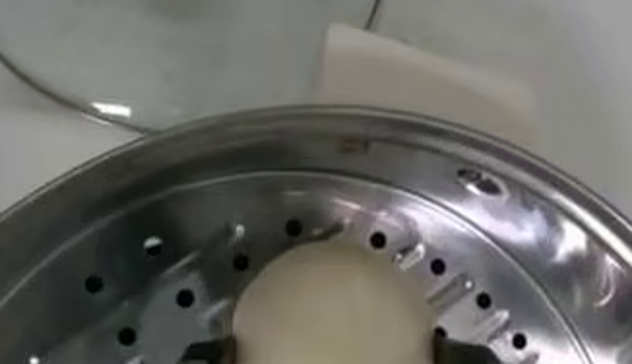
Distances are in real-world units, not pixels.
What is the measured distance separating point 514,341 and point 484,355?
0.066 m

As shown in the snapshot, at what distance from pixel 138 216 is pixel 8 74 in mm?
209

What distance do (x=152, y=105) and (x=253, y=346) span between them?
8.17 inches

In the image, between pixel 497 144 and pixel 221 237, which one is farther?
pixel 221 237

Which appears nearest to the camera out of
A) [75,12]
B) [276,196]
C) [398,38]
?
[276,196]

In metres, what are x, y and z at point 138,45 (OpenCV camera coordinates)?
(-0.109, -0.084, 0.392)

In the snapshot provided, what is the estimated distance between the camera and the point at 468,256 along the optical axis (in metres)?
0.249

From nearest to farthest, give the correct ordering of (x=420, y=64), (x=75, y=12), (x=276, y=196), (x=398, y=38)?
1. (x=420, y=64)
2. (x=276, y=196)
3. (x=75, y=12)
4. (x=398, y=38)

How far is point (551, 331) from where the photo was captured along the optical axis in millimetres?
246

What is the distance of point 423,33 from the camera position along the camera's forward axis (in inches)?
17.37

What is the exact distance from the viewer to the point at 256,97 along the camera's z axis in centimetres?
40.1

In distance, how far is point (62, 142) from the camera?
0.376 meters

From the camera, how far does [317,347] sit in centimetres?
22.5

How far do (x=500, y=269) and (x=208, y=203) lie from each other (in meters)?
0.115

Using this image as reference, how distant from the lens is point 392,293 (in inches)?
9.12

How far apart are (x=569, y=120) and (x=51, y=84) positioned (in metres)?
0.349

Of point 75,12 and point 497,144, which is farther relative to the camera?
point 75,12

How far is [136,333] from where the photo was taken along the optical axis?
23.9cm

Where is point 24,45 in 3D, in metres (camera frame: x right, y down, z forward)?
(-0.174, -0.081, 0.378)

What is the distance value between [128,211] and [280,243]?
0.193ft

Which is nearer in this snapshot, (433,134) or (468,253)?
(433,134)

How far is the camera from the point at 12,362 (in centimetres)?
21.3

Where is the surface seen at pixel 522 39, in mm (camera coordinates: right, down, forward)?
(148, -102, 460)
